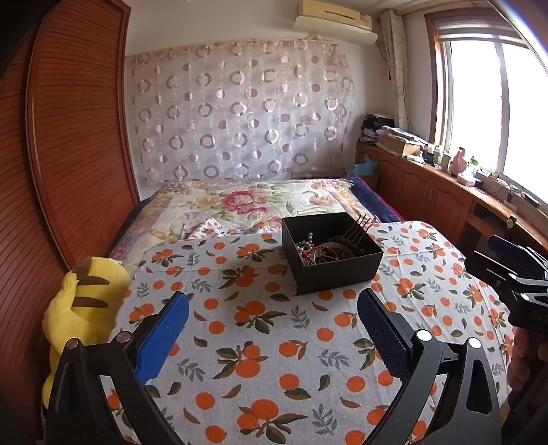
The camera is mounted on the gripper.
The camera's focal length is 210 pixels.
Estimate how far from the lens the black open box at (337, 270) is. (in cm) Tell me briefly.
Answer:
Depth: 27.6 cm.
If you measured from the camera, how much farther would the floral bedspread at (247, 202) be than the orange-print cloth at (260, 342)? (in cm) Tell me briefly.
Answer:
96.0 cm more distance.
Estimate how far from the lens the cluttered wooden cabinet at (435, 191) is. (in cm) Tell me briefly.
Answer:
It's about 117.1 cm away.
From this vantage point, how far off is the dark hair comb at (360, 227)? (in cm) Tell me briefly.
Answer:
It's 33.7 cm away.
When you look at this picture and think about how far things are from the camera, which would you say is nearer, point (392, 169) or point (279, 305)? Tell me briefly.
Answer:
Point (279, 305) is closer.
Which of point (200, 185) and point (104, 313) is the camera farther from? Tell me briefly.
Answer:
Probably point (200, 185).
